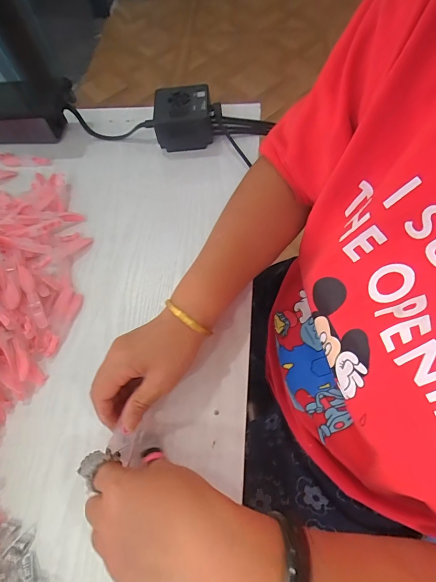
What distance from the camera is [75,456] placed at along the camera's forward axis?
12.71 inches

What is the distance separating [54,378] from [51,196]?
243 mm

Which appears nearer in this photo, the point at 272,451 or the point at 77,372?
the point at 77,372

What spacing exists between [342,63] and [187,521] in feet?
1.108

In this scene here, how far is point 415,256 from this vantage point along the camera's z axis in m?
0.229

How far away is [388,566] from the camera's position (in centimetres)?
20.8

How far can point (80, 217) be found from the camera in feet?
1.449

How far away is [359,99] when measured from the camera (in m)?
0.240

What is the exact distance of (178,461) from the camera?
31.3 centimetres

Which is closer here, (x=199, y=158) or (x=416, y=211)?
(x=416, y=211)

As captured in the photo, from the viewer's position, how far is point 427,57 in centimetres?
18.8

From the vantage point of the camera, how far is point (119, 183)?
47.0 centimetres

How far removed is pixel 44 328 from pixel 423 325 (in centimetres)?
35.3

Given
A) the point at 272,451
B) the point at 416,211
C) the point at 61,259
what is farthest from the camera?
the point at 272,451

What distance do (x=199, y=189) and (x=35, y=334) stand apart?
270 millimetres

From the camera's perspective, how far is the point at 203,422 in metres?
0.325

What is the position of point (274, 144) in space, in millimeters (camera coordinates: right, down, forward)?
(56, -145, 335)

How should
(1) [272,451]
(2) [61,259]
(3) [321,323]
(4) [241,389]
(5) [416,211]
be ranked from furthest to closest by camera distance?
(1) [272,451] → (2) [61,259] → (4) [241,389] → (3) [321,323] → (5) [416,211]

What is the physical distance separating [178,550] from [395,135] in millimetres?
295

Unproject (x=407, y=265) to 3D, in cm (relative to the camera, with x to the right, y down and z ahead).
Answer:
(13.2, -1.8, 23.5)

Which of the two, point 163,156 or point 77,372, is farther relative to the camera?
point 163,156

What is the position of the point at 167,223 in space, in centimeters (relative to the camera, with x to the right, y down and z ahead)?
(-6.5, -8.8, 43.8)

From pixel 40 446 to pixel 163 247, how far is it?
0.816 ft
